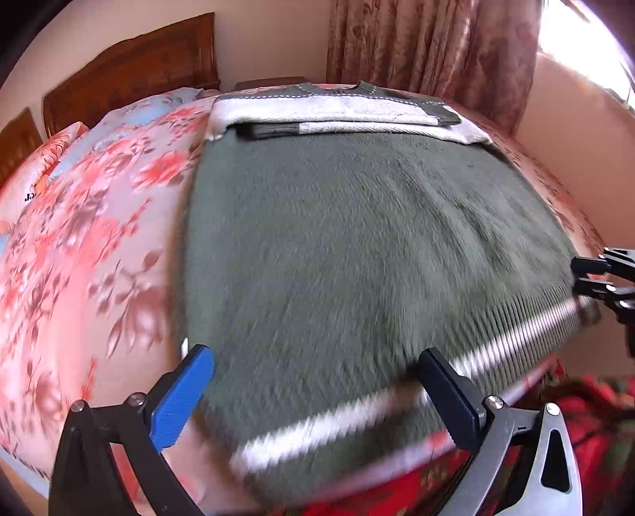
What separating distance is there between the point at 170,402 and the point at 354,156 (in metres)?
0.240

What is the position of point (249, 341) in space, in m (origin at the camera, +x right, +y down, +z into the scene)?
(-0.033, 0.033, 0.116)

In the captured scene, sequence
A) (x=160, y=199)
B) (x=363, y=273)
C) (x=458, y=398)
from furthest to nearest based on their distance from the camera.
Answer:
(x=160, y=199)
(x=363, y=273)
(x=458, y=398)

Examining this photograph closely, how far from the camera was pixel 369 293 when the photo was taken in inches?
5.22

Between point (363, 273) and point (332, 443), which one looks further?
point (363, 273)

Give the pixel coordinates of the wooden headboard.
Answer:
(131,71)

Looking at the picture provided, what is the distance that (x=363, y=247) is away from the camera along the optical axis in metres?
0.151

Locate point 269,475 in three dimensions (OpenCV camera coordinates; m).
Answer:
(-0.021, 0.090, 0.081)

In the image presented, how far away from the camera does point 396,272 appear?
140 mm

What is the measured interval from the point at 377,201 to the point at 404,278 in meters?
0.073

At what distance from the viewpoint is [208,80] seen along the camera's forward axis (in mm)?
1079

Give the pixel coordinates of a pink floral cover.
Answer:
(99, 258)

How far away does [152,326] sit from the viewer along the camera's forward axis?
0.129m

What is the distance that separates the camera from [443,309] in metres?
0.128

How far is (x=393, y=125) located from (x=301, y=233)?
225 millimetres

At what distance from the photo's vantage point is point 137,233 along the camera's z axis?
168 millimetres

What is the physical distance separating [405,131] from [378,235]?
0.678ft

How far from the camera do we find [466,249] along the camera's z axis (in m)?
0.153

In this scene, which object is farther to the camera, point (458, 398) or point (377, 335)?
point (377, 335)

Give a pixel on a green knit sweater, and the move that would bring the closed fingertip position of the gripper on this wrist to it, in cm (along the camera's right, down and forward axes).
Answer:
(357, 237), offset (2.7, -6.0, 2.5)
